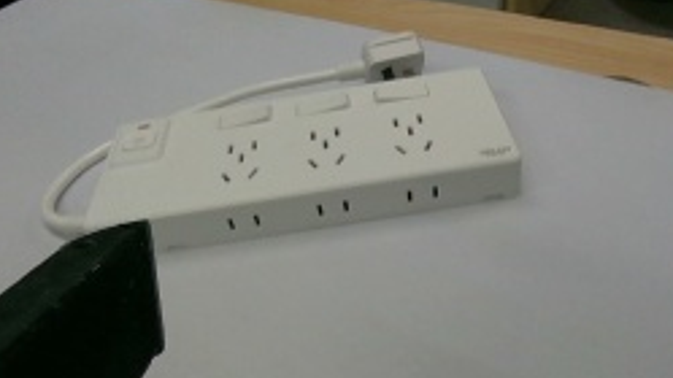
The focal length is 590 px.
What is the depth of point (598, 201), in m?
0.284
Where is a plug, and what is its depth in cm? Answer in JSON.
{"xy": [393, 52], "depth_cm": 34.8}
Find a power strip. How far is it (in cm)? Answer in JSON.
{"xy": [368, 152], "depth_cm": 29.3}
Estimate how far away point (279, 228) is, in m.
0.290
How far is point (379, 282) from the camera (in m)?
0.263
